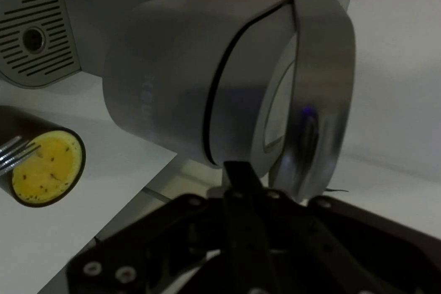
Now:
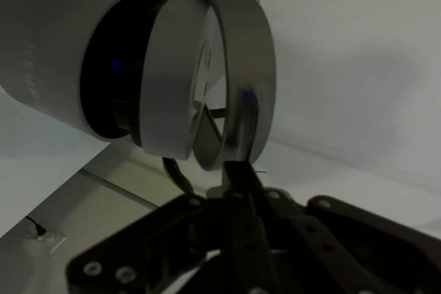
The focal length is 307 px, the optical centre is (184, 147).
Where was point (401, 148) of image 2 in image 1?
out of view
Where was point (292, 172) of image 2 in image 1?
[360, 186]
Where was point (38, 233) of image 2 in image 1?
hidden
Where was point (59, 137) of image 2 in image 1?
[127, 157]
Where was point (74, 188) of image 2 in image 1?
[129, 203]
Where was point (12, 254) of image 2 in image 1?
hidden
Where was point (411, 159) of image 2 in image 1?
out of view
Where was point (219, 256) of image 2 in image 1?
on the gripper
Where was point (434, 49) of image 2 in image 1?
out of view
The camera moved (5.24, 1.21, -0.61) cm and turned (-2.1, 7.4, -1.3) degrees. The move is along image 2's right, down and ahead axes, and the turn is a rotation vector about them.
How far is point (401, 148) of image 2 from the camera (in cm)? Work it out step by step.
In image 1: out of view, so can't triangulate
Depth by eye: about 75.4 cm
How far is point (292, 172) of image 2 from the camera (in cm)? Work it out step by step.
In image 1: (360, 186)
Lens distortion: small
With the camera's turn undone = (360, 186) rotated by (2.1, -7.4, 1.3) degrees = (309, 176)
Disparity in x = 309 - 292 = 17 px
Pixels from centre = 309 - 184 = 125 px
Depth = (focal length * move right - pixels from centre * move ahead) / disparity = (307 * 5.24 - 125 * (-0.61)) / 17 = (1608.68 - (-76.25)) / 17 = 1684.93 / 17 = 99.1 cm
